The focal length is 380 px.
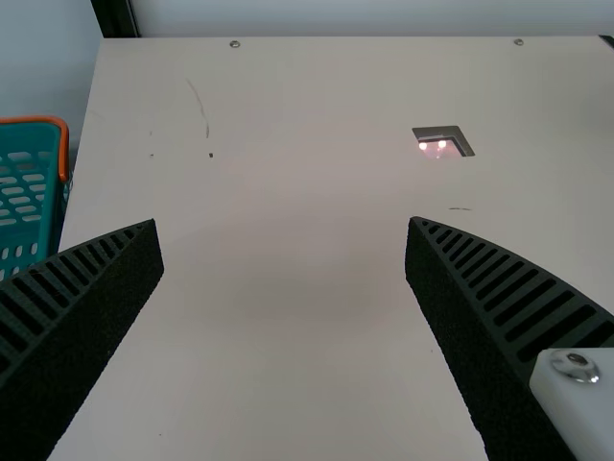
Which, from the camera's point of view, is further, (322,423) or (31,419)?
(322,423)

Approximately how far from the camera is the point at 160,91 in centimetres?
43.1

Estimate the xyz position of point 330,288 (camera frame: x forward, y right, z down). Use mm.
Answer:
(315, 20, 54)

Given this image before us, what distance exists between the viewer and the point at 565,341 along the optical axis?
0.072 meters

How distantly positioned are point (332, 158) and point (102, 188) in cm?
22.7

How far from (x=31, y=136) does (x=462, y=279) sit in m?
0.529

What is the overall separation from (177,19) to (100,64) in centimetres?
13.1

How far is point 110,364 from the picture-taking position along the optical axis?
0.264m

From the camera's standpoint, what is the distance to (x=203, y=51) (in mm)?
484

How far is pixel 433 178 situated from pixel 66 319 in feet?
1.234

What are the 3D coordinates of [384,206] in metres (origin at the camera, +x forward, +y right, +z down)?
(0.370, 0.076, -0.018)

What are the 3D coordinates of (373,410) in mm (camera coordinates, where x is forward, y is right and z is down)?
(265, 47, 132)

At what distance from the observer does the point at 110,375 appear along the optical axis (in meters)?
0.260

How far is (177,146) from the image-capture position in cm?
38.6

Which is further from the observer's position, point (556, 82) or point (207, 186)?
point (556, 82)

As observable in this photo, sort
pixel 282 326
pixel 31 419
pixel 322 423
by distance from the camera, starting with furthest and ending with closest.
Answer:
pixel 282 326 → pixel 322 423 → pixel 31 419

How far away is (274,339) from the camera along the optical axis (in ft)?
0.939

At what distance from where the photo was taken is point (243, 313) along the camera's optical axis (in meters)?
0.295

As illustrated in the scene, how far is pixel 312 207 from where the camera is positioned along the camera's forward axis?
1.179 feet

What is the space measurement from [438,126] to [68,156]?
42.6 cm

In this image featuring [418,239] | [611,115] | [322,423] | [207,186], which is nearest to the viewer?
[418,239]

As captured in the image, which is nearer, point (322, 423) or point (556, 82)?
point (322, 423)

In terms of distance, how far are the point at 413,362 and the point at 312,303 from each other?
9.1 centimetres
